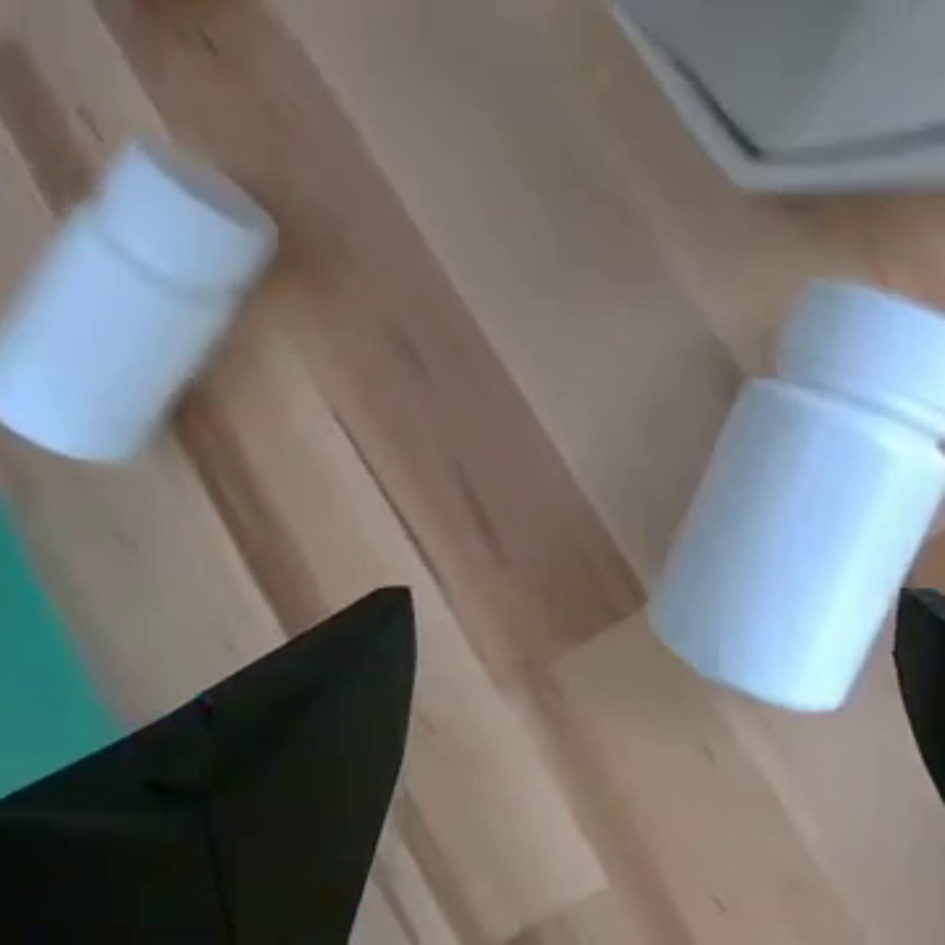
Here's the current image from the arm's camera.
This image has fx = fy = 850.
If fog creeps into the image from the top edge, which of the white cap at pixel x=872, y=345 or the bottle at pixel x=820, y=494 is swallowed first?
the white cap
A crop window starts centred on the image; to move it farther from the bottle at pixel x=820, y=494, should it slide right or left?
left
